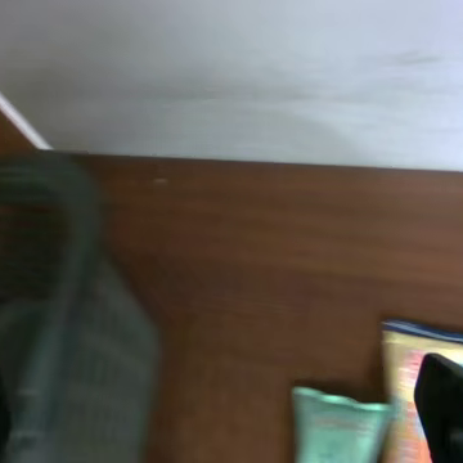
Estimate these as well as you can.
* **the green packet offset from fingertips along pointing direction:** 20.4 cm
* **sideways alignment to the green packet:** right 12.3 cm
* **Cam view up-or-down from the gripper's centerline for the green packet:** down
